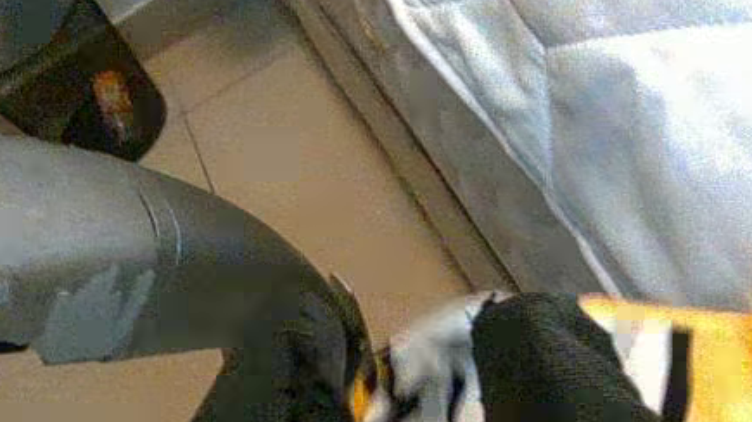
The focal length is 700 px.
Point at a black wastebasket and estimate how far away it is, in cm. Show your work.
Location: (52, 51)
Endpoints: (0, 114), (119, 31)
Span in the image = √((119 − 0)² + (114 − 31)²) = 145 px
Actual span ≈ 20.5 cm
Distance = focal length × actual span ÷ span in the image = 700 × 20.5 ÷ 145 = 99.0 cm
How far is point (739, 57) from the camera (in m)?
0.200
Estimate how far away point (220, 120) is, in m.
1.069
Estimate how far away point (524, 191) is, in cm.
33.3
